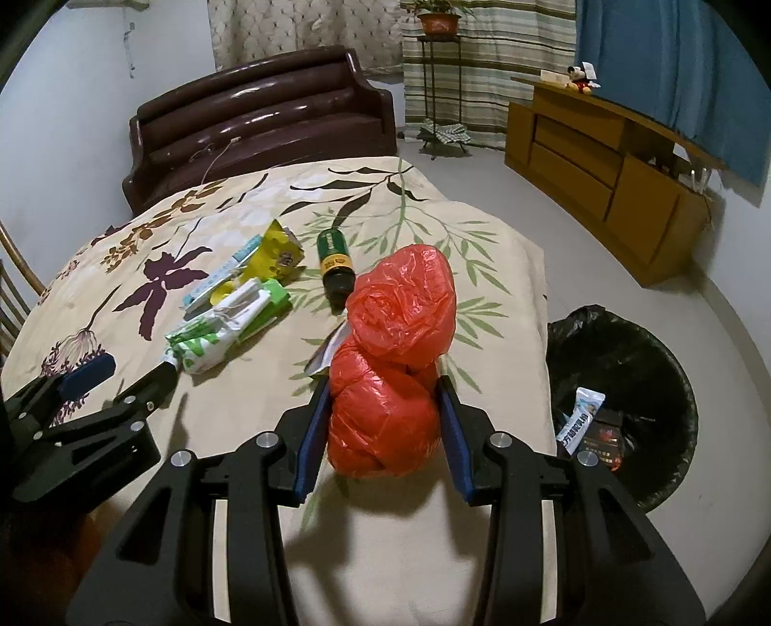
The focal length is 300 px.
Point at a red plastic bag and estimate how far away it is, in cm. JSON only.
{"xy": [384, 424], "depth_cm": 9.0}
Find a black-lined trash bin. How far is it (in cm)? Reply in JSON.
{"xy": [598, 350], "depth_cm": 31.3}
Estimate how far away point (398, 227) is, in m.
0.26
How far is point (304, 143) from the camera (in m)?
1.60
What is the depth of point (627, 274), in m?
1.03
